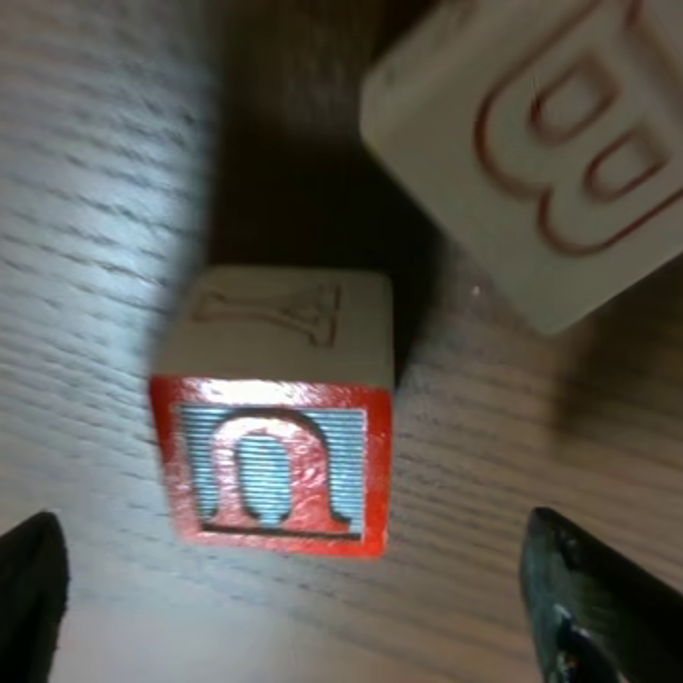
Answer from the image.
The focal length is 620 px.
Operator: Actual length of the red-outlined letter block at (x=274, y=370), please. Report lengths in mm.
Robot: 40 millimeters
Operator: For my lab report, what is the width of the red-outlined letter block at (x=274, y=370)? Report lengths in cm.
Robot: 2.9 centimeters
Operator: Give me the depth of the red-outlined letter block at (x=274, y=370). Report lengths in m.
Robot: 0.073 meters
